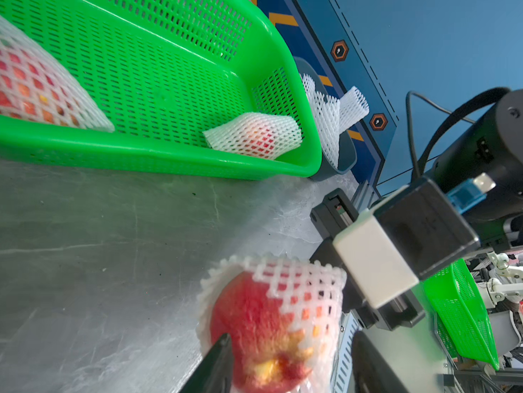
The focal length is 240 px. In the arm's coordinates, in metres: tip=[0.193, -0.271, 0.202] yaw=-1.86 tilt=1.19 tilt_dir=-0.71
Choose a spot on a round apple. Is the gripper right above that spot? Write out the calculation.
Round apple: at (255, 324)
Spot straight below the gripper: (275, 345)
Offset right in the image ≈ -0.011 m
Offset up in the image ≈ 0.007 m
Image right, in the arm's axes = (cos(yaw), sin(yaw)) = (cos(-1.86), sin(-1.86)) = (-0.285, -0.958)
Image up, in the arm's axes = (-sin(yaw), cos(yaw)) = (0.958, -0.285)
Move = offset right · image right + offset up · image up = -0.011 · (-0.285, -0.958) + 0.007 · (0.958, -0.285) = (0.010, 0.009) m
Target = tip + move = (0.193, -0.271) + (0.010, 0.009) = (0.203, -0.262) m
Length of the move = √(0.010² + 0.009²) = 0.013 m
Lined up (within 0.02 m)? 0.013 < 0.02, so yes
